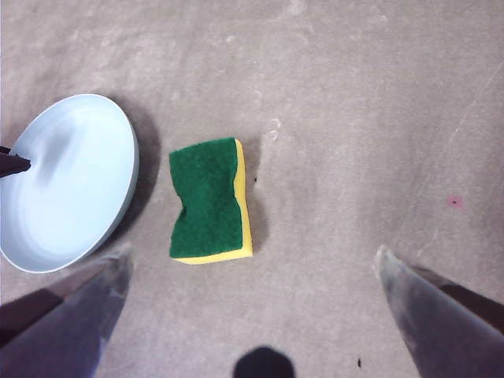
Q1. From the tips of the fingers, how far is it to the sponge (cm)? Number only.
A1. 15

